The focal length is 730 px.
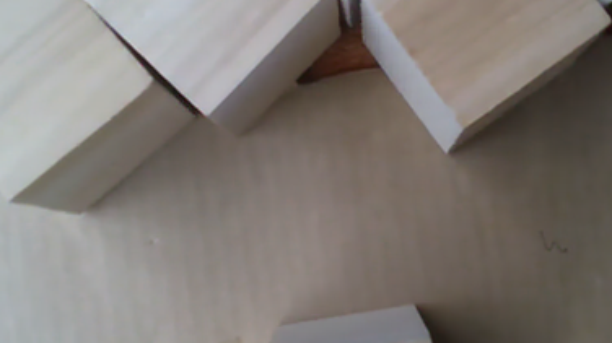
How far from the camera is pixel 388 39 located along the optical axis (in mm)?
251

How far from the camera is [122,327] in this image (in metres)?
0.304

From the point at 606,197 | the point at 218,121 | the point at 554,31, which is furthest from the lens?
the point at 606,197

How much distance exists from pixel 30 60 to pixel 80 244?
8.7cm

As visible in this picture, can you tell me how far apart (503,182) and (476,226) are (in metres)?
0.021

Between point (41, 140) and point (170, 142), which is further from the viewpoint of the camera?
point (170, 142)

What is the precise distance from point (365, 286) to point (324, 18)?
0.109 metres

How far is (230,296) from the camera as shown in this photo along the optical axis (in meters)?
0.302

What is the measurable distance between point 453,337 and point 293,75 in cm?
12.4

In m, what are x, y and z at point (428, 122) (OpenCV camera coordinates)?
(0.048, -0.019, 0.285)

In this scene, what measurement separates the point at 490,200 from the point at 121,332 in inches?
6.28

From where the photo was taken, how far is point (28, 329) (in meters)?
0.307

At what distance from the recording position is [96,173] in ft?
0.903

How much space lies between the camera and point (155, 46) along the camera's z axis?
246 mm

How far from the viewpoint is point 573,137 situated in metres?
0.295

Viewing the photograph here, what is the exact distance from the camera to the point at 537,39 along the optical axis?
0.236 meters

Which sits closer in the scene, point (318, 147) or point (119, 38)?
point (119, 38)

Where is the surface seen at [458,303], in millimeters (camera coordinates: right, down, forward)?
(62, 54, 296)

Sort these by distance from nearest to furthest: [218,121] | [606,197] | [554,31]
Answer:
[554,31]
[218,121]
[606,197]

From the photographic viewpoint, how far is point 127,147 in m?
0.275

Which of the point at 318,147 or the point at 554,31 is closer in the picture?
the point at 554,31

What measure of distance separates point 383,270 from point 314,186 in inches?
1.75

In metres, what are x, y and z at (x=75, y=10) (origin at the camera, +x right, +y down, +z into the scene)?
(-0.074, -0.052, 0.249)
